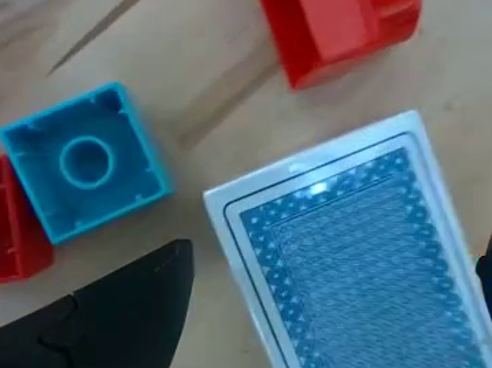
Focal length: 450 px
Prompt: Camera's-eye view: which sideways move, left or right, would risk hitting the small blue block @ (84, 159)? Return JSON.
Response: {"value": "left"}

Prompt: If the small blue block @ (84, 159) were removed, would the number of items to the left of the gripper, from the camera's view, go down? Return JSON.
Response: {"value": "yes"}

